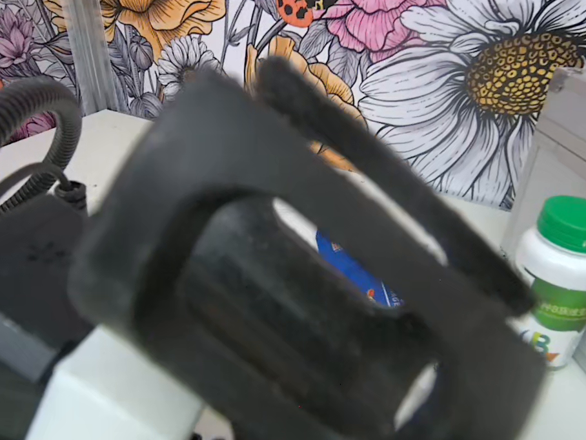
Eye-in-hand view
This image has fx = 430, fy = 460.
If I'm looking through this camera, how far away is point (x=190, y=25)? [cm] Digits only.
60.0
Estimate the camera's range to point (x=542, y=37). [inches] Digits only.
16.6
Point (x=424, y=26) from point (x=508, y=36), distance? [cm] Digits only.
8.4
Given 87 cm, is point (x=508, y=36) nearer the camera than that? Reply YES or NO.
YES.
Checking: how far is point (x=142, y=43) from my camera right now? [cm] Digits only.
65.1
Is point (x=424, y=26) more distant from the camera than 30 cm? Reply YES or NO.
YES.
